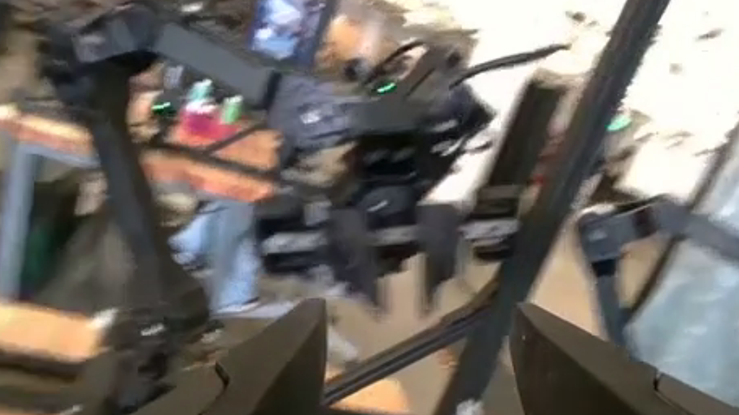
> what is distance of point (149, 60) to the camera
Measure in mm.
Approximately 511 mm.
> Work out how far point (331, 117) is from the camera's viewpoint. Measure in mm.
About 415 mm.
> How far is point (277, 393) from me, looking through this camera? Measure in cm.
I'd say 6.7 cm.
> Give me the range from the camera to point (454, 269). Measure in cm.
The camera is 35.2 cm from point (454, 269).
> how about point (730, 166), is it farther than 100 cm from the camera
Yep
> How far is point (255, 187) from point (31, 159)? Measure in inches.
Best guess: 23.7 in.
